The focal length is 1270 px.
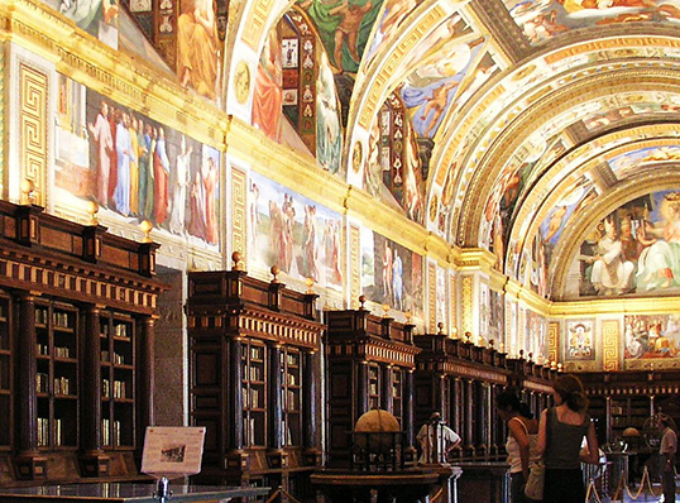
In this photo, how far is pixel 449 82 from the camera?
31.7 m

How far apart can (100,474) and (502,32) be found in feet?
59.9

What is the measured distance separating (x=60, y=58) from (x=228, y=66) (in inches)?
199

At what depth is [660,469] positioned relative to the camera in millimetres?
29050

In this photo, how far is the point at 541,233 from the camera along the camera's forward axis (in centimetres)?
4828

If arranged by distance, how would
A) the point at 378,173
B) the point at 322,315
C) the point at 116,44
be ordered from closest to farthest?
the point at 116,44
the point at 322,315
the point at 378,173

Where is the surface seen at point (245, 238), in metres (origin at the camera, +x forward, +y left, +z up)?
(21.77, 1.62, 0.23)

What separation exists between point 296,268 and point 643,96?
712 inches

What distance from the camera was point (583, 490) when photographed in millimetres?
10623

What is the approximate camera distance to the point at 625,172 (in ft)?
159

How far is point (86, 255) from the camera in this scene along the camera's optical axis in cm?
1552

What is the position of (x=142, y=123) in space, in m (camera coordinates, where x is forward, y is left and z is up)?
(18.33, 2.87, 1.86)

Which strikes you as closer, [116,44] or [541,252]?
[116,44]

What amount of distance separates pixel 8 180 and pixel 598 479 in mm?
14729

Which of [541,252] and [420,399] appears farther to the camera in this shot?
[541,252]

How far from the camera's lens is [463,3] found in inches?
1076

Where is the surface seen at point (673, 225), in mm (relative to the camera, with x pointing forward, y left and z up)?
(50314, -12864, 985)

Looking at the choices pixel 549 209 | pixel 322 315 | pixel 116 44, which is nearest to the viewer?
pixel 116 44

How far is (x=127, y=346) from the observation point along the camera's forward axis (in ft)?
54.8

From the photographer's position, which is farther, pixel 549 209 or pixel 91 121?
pixel 549 209

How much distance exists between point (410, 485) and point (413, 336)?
60.7 feet

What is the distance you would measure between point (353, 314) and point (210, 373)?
601 centimetres

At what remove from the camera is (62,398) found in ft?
49.9
